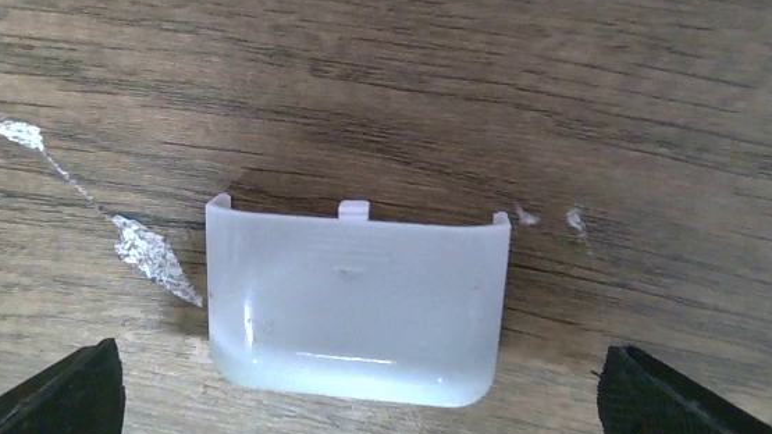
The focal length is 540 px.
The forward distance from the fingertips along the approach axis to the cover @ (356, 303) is 0.6 centimetres.
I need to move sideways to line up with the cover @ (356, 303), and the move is 0.4 centimetres left.
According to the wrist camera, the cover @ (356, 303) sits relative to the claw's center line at 1.2 centimetres up.
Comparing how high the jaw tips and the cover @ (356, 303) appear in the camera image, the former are lower.
